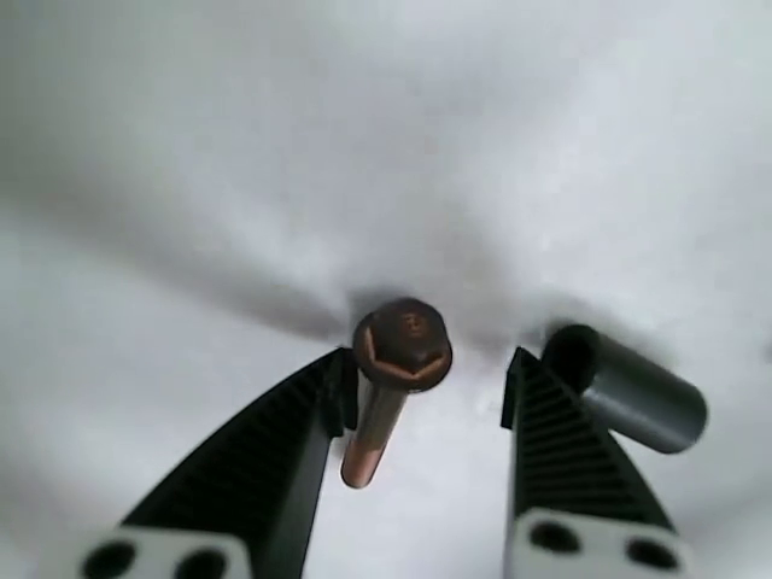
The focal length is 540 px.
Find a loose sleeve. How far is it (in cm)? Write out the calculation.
Location: (627, 386)
Opposite edges: (544, 348), (698, 438)
Size in the image = sqrt((698 - 544)^2 + (438 - 348)^2) = 178 px
Real size ≈ 4.5 cm
Depth = focal length * real size / size in the image = 540 * 4.5 / 178 = 13.7 cm
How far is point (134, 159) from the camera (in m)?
0.105
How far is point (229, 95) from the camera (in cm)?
9.6
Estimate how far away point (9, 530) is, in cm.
21.5
